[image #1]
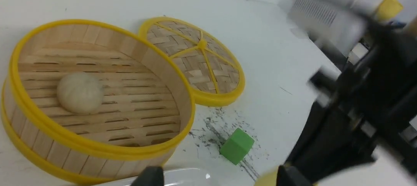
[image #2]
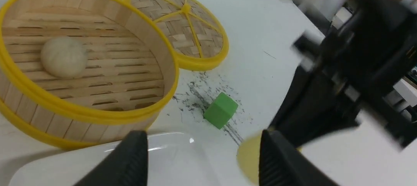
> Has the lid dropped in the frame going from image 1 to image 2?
no
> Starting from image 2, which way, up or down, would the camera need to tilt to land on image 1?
up
